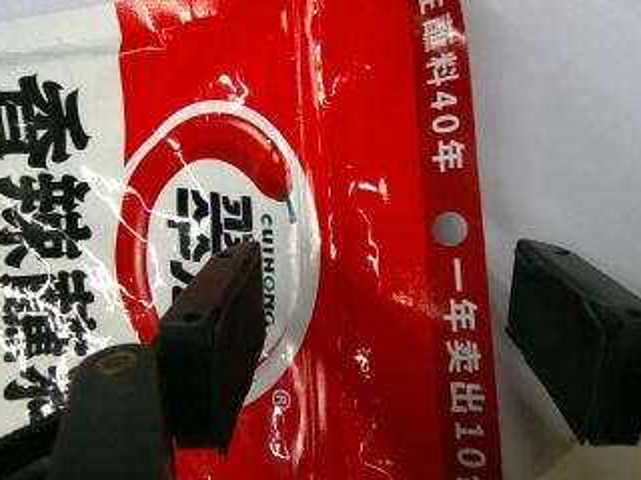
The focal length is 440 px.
- closer one (point column 25, row 257, point column 385, row 195): point column 385, row 195
- point column 381, row 437 observed depth: 10.0 cm
- point column 135, row 123 depth: 13.4 cm
